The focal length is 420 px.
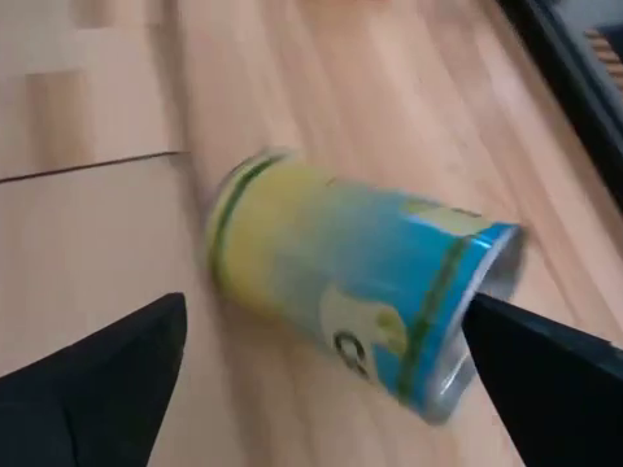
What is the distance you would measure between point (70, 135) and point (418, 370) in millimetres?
212

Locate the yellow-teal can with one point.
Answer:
(360, 292)

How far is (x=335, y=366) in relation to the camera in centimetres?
20.1

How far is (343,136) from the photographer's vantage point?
25.3 centimetres

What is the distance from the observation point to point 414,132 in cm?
26.4

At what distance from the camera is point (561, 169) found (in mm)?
275

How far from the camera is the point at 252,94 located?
25.3 cm

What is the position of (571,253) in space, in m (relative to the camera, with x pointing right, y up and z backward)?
(0.152, -0.012, -0.252)

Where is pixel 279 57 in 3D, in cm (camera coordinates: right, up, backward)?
(-2.0, 11.2, -26.8)

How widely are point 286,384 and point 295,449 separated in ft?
0.09

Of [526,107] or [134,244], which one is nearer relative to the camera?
[134,244]

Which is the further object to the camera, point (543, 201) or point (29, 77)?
point (543, 201)

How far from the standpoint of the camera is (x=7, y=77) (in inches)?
8.92

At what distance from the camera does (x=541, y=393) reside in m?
0.08

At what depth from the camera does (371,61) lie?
281 millimetres

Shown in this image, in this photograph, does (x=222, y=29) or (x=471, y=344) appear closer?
(x=471, y=344)

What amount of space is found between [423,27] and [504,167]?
4.66 inches

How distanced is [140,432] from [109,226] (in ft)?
0.49
